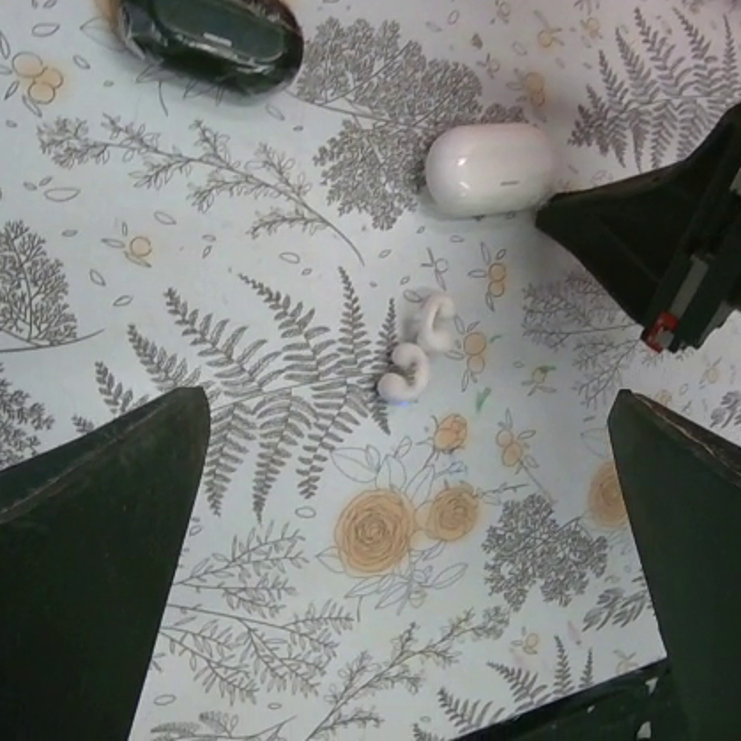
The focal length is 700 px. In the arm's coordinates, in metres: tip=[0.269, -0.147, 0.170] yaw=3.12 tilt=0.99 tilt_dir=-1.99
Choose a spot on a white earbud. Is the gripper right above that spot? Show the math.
White earbud: at (400, 388)
Going straight down, the gripper lands at: (224, 365)
Offset right in the picture ~ 0.072 m
Offset up in the picture ~ -0.011 m
Picture right, in the arm's axes = (cos(yaw), sin(yaw)) = (cos(3.12), sin(3.12)) = (-1.000, 0.022)
Picture up, in the arm's axes = (-sin(yaw), cos(yaw)) = (-0.022, -1.000)
Move = offset right * picture right + offset up * picture up = 0.072 * (-1.000, 0.022) + (-0.011) * (-0.022, -1.000) = (-0.072, 0.013) m
Goal = tip + move = (0.269, -0.147) + (-0.072, 0.013) = (0.197, -0.134) m
Distance to move = sqrt((-0.072)**2 + 0.013**2) = 0.073 m
Lined up (within 0.02 m)? 0.073 >= 0.02, so no
